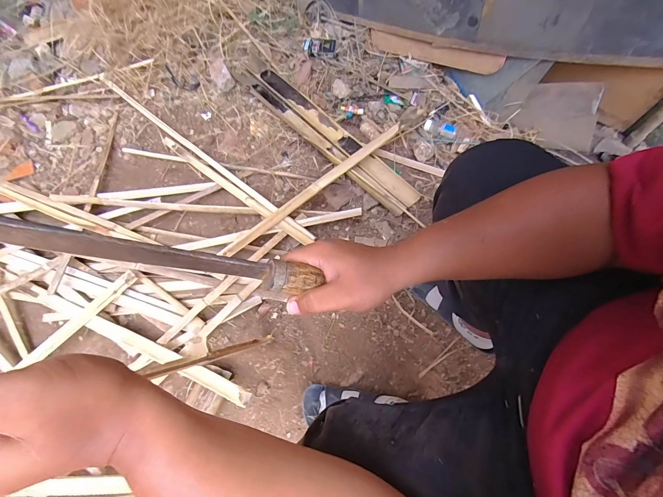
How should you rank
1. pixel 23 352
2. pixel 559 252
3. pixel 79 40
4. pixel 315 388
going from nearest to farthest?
1. pixel 559 252
2. pixel 315 388
3. pixel 23 352
4. pixel 79 40

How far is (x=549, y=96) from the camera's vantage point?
854 millimetres

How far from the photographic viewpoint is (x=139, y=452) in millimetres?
184

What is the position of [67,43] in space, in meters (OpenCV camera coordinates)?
(-0.956, -0.743, 1.114)

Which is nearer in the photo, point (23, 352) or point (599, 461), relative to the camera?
point (599, 461)

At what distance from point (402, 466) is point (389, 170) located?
739 mm

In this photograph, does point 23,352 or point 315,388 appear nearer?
point 315,388

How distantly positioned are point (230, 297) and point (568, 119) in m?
1.039

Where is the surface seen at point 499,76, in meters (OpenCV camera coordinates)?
(0.490, -0.502, 0.899)

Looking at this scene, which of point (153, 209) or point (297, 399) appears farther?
point (153, 209)

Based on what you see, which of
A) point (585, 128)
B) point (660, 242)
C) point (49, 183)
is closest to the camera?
point (660, 242)

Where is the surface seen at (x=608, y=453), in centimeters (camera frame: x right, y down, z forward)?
(19.8, 14.7, 22.0)

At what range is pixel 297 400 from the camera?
0.695 metres

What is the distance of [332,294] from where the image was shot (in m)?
0.285

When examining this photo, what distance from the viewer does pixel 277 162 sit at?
970 millimetres

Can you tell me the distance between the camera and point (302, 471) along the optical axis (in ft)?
0.694

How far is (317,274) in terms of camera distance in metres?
0.301

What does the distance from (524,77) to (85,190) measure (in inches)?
52.44

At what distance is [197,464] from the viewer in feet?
0.627

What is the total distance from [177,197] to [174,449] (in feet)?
2.738

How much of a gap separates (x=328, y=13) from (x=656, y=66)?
3.191ft

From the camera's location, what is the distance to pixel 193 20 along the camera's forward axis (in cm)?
111.5

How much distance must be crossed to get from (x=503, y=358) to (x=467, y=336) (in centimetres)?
29.4
